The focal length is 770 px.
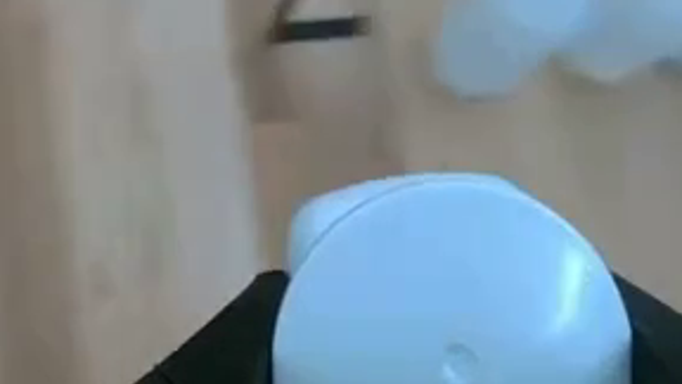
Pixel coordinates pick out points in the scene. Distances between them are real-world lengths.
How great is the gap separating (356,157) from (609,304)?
332 mm

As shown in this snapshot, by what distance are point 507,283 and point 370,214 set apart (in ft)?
0.055

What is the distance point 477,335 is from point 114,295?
31.2 centimetres

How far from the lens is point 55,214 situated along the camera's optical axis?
36.7 cm

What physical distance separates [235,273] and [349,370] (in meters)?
0.308

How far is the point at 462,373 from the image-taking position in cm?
8.2

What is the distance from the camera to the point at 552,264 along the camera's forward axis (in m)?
0.084

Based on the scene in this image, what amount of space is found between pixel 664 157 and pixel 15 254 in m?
0.288

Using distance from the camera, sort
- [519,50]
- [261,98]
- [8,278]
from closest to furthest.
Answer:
[519,50]
[8,278]
[261,98]

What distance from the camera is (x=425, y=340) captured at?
3.24 inches

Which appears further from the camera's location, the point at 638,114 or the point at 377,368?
the point at 638,114

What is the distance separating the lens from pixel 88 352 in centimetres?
35.9

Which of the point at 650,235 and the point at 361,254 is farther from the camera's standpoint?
the point at 650,235

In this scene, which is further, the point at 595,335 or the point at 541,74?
the point at 541,74

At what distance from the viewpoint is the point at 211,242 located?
385mm

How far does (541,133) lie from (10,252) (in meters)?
0.247

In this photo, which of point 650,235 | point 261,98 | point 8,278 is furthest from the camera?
point 261,98

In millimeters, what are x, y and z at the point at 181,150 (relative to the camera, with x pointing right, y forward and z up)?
(-82, 390, 21)

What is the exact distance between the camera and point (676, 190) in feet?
0.945

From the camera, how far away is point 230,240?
15.25 inches

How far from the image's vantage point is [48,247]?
36.4 centimetres

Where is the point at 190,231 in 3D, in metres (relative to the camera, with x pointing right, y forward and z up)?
(-0.075, 0.383, -0.019)

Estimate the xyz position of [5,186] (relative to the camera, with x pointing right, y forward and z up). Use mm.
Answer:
(-160, 364, 3)
